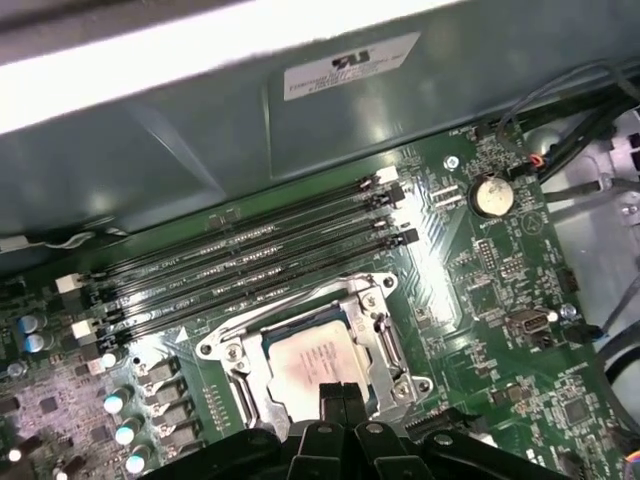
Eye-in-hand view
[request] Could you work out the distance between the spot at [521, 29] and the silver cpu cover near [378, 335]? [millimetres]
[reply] Roughly 136 mm.
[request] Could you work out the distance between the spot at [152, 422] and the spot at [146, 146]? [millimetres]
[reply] Roughly 144 mm.
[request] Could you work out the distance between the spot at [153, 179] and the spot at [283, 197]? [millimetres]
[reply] Roughly 77 mm.
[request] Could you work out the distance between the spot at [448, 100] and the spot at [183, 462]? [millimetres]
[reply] Roughly 144 mm.
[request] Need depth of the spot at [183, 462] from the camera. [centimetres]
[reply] 8.9 cm, roughly.
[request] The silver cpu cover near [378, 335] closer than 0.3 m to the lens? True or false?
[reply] True
